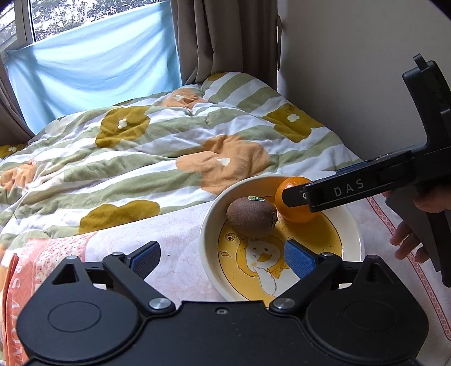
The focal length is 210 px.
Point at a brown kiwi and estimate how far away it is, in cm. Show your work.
Location: (251, 215)
Endpoints: (227, 208), (275, 224)
Apparent size = √((275 - 227)² + (224 - 208)²) = 51 px
Actual size ≈ 5.8 cm
Depth = focal length · actual size / apparent size = 210 · 5.8 / 51 = 23.9 cm
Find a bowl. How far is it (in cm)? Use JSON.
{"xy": [240, 278], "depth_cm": 21.8}
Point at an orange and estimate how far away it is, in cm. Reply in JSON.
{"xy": [299, 214], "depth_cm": 24.0}
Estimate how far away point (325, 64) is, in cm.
76.8
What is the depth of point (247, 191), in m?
0.277
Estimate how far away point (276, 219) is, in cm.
24.2
